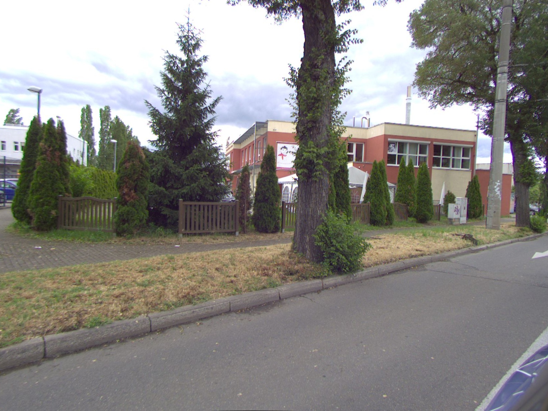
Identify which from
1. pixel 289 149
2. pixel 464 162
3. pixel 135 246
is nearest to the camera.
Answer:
pixel 289 149

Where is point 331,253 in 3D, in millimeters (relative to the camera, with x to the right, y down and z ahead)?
(1087, 873, 6534)

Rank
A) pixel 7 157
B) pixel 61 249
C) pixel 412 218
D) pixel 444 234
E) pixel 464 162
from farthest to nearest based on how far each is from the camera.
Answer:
pixel 464 162 > pixel 412 218 > pixel 7 157 > pixel 444 234 > pixel 61 249

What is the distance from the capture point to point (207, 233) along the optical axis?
10656mm

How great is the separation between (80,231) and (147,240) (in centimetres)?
208

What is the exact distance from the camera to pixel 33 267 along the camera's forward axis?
233 inches

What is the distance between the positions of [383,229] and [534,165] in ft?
31.8

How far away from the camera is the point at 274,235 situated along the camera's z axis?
457 inches

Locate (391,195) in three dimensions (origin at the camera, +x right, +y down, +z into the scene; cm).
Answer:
(704, -60, 2092)

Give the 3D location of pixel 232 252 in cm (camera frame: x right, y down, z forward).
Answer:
(-88, 96, 714)

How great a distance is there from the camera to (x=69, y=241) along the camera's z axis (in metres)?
8.69

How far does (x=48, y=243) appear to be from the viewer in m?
8.18

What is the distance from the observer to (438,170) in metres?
28.2

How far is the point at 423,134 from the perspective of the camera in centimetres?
2774

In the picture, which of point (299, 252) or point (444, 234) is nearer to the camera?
point (299, 252)

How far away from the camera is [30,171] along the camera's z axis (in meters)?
10.1

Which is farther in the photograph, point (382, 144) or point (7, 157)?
point (382, 144)

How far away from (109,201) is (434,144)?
25893 millimetres

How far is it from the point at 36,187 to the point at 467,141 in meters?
30.1

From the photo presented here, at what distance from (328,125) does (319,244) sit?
2178 millimetres

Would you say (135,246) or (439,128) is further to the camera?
(439,128)

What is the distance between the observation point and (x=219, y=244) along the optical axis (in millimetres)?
9417

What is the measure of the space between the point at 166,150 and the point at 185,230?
3.06 m
